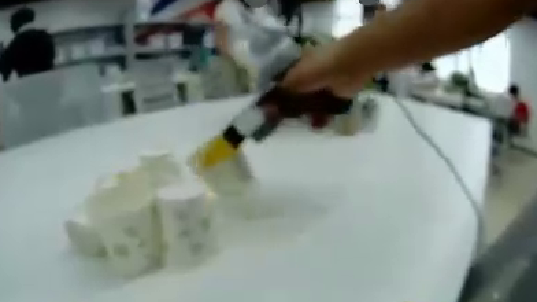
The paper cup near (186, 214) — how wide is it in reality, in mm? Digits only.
57
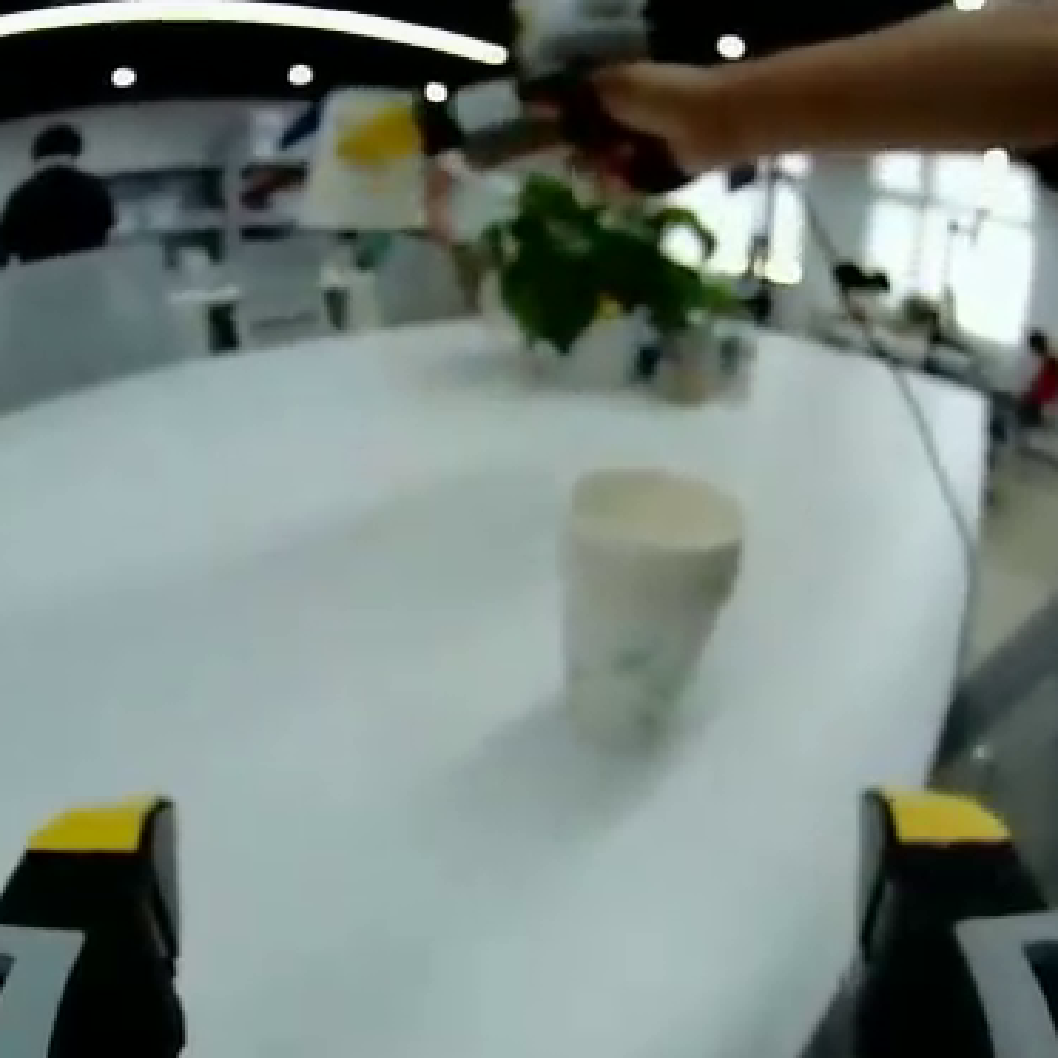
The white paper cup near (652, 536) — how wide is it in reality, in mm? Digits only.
59
